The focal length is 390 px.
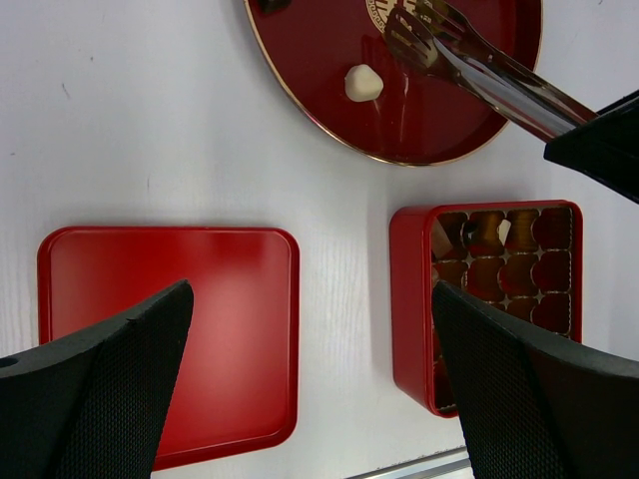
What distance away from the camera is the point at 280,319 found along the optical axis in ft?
1.09

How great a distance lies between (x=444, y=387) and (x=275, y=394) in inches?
6.17

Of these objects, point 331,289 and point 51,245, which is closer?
point 51,245

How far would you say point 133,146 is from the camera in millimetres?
285

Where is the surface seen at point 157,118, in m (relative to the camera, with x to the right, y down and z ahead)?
(-0.121, -0.092, 0.290)

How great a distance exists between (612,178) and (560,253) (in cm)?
15.9

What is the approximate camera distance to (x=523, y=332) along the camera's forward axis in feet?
0.31

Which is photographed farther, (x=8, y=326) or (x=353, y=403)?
(x=353, y=403)

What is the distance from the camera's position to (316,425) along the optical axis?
353mm

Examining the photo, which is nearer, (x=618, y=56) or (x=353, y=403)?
(x=353, y=403)

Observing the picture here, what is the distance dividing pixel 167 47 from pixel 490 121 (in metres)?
0.30

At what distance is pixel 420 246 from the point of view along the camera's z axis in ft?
1.06

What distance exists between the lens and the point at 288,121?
0.33 metres

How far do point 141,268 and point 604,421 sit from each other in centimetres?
29.1

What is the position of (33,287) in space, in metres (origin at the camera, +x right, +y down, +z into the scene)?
(-0.198, 0.032, 0.267)

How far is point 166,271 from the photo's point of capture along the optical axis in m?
0.30

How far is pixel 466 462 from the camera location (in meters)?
0.42
